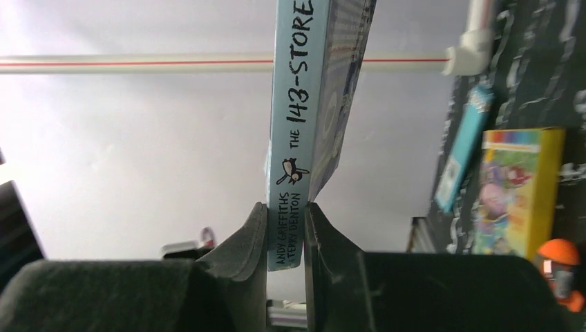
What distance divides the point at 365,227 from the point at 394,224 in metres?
0.06

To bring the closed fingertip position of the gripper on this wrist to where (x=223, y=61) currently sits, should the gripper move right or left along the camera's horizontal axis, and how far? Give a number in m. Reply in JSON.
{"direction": "left", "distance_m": 0.082}

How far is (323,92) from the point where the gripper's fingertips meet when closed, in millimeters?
63

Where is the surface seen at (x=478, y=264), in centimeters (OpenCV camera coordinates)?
(2.1, 1.1, 3.3)

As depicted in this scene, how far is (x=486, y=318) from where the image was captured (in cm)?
3.0

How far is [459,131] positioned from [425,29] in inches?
6.60

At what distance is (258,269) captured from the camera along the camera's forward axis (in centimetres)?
7.2

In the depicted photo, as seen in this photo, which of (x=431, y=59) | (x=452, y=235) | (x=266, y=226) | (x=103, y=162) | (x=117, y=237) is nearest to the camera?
(x=266, y=226)

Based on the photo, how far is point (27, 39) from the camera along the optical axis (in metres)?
0.57

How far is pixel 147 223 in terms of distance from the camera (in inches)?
28.50

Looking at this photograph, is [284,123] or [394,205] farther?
[394,205]

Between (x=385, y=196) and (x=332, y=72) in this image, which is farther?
(x=385, y=196)

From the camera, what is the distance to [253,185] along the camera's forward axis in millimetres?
633

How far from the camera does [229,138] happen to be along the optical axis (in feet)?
1.95

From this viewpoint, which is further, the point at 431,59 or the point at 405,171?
the point at 405,171

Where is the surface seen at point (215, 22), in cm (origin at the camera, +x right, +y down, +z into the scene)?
(-13.2, -24.7, 50.2)

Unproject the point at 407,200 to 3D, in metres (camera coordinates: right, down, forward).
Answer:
(0.228, 0.062, 0.598)

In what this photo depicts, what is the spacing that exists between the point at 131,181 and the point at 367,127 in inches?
20.86

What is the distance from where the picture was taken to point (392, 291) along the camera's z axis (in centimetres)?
3.2

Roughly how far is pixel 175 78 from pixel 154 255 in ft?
1.53

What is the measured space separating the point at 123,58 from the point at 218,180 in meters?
0.31

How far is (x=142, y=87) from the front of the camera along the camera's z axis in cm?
57.3

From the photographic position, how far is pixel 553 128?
9.61 inches

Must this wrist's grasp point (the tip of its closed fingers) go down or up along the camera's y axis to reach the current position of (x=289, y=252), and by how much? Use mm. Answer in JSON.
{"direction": "down", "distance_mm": 22}

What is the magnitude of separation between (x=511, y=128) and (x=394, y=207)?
323 millimetres

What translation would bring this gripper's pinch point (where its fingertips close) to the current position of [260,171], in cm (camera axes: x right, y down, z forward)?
(-6.0, -1.2, 46.7)

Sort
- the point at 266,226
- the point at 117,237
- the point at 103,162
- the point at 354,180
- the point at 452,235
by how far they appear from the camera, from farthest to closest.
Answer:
the point at 117,237 → the point at 103,162 → the point at 354,180 → the point at 452,235 → the point at 266,226
